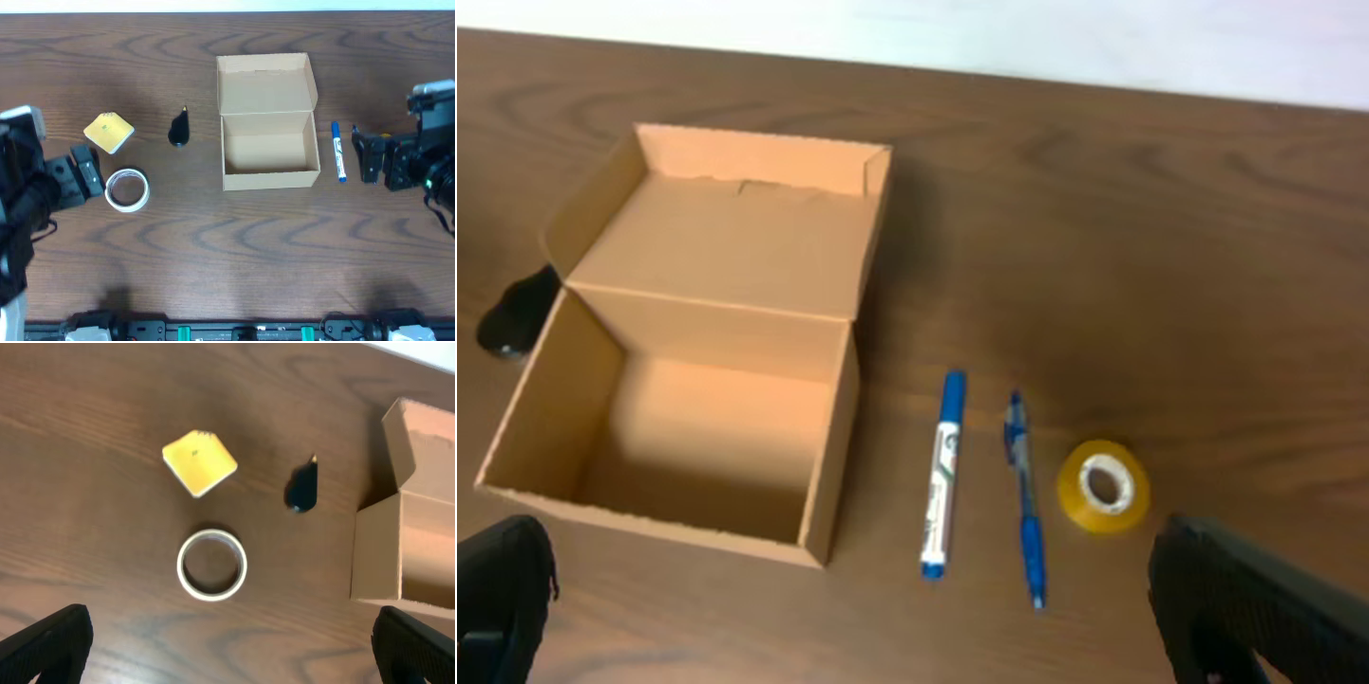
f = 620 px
Check the distance from my fingertips to the blue pen located at x=1024, y=498. [millimeters] Tell me briefly.
I estimate 340 mm.

What is the fingertip distance to the yellow tape roll located at x=1103, y=484 in millimeters? Tell me briefly.
roughly 359 mm

